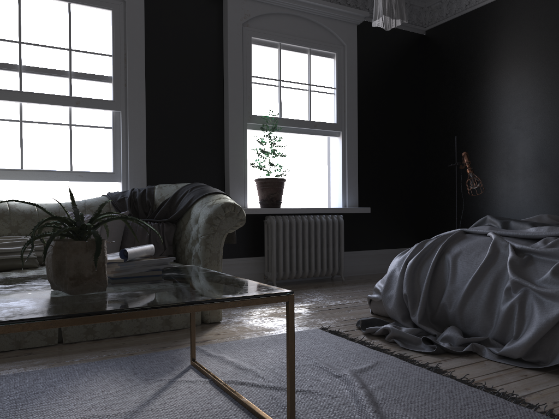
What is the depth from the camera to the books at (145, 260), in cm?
226.4
